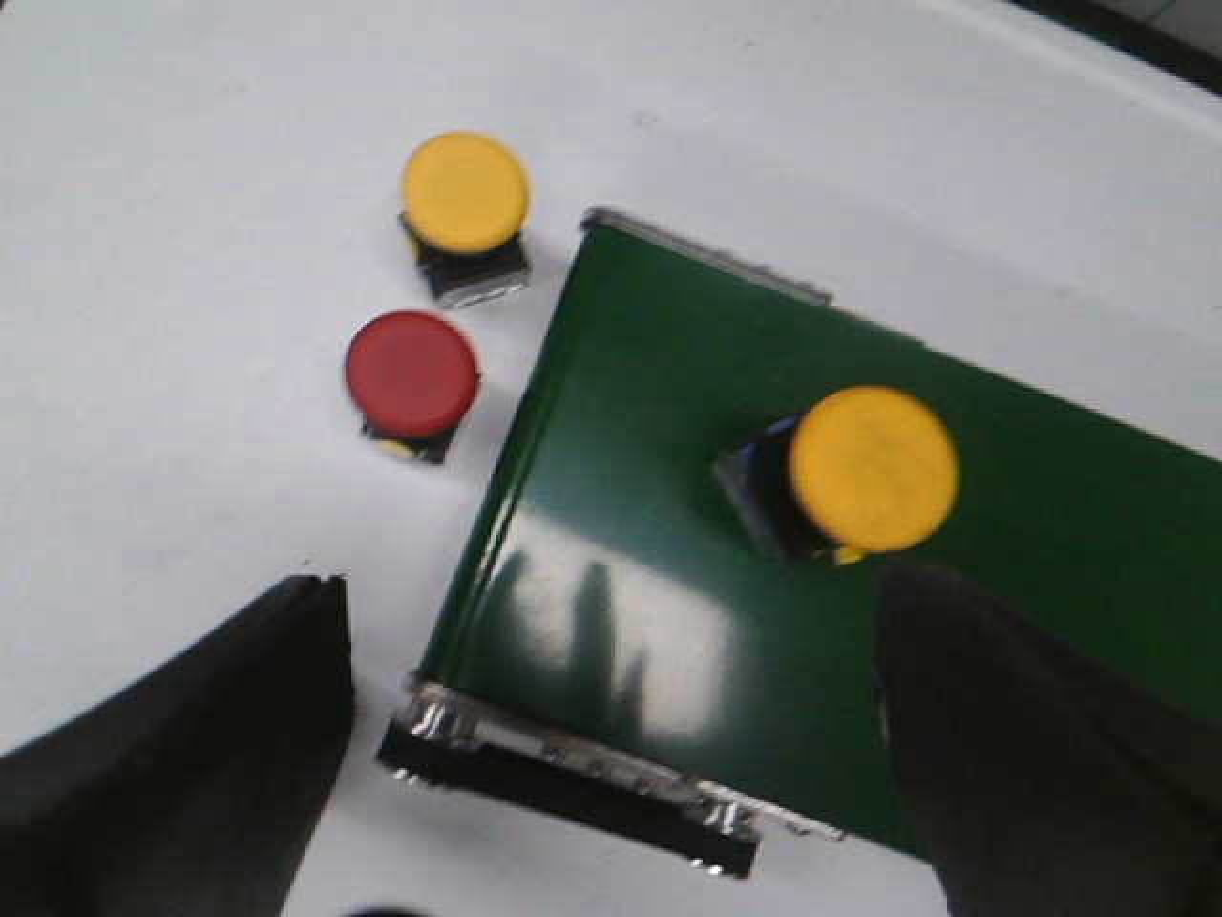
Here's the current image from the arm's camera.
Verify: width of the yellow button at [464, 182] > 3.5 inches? No.
